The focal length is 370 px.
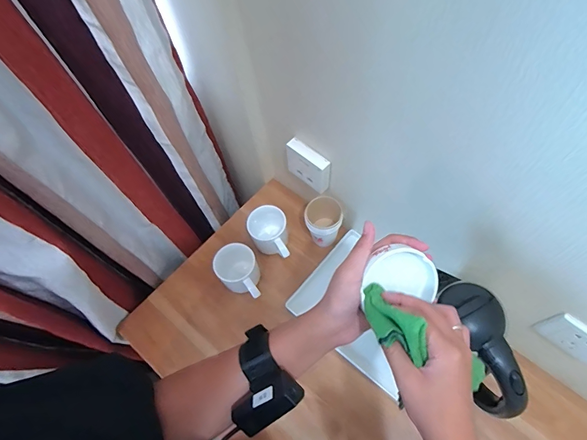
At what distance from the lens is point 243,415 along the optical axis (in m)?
0.353

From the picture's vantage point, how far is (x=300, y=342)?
1.230ft

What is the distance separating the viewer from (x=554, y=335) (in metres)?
0.530

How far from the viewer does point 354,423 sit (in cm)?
62.9

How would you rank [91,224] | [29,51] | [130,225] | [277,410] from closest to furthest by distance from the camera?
[277,410] → [29,51] → [91,224] → [130,225]

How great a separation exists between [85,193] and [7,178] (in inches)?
4.83

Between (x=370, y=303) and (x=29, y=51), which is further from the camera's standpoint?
(x=29, y=51)

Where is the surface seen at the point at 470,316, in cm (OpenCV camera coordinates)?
(23.3, 12.7, 46.8)

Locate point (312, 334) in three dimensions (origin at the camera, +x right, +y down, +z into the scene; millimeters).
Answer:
(20, 116, 373)

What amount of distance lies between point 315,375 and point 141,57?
574 mm

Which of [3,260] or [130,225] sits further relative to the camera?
[130,225]

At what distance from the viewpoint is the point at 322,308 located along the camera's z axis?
1.228 feet

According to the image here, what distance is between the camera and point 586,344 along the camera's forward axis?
1.606ft

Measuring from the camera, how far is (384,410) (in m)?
0.627

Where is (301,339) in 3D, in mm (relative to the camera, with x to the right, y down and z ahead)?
(9, 121, 375)

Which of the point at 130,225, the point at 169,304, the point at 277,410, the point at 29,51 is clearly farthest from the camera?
the point at 169,304

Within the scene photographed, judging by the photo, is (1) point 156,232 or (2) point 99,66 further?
(1) point 156,232

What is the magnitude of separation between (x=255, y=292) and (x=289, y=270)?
108mm

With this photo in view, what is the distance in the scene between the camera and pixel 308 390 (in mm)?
661

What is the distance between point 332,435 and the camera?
62.8 cm

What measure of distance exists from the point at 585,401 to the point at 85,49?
0.965 m

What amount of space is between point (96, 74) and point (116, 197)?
0.688ft

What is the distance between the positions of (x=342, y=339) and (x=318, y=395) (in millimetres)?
331
